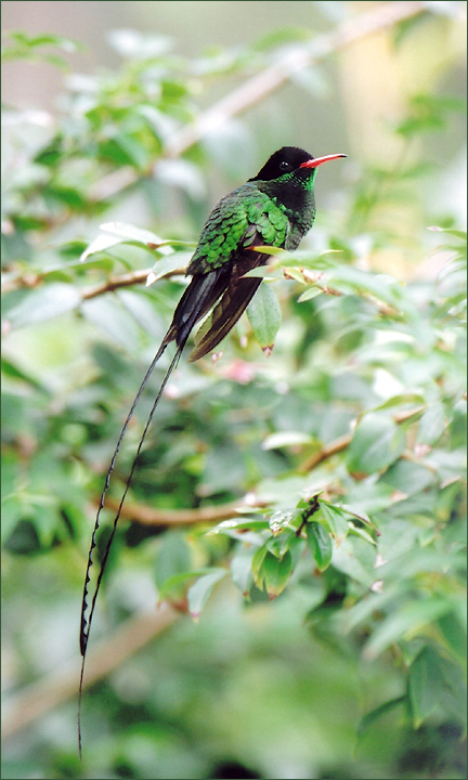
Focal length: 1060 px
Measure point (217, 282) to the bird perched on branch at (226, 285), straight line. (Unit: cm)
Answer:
0.3 cm
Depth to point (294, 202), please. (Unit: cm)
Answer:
36.3 cm
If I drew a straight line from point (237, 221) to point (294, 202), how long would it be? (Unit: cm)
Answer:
2.4 cm
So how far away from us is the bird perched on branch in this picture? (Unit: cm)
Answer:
34.2 cm
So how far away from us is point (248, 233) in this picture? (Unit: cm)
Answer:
34.9 cm
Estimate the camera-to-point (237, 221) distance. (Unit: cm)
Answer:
35.1 cm
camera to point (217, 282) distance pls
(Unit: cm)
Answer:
34.2 cm
